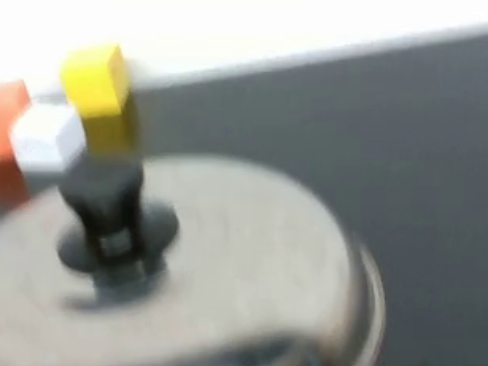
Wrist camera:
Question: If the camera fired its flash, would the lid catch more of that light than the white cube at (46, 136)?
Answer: Yes

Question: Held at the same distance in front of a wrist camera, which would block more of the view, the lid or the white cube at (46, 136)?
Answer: The lid

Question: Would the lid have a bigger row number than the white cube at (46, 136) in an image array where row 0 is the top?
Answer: Yes

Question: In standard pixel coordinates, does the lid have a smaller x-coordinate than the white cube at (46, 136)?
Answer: No

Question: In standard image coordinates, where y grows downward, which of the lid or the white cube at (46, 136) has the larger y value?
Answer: The lid

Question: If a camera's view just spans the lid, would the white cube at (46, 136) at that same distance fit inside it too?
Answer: Yes

